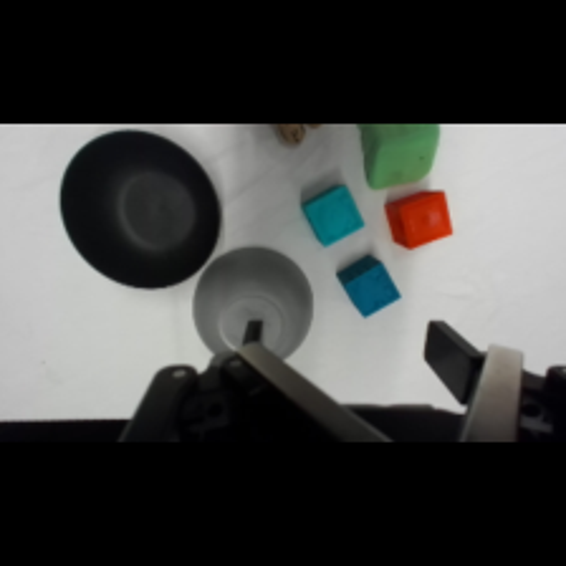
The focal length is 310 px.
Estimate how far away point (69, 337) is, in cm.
44.4
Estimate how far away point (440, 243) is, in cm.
43.9
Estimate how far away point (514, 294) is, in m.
0.467
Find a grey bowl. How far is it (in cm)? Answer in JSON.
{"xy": [253, 296], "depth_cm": 38.6}
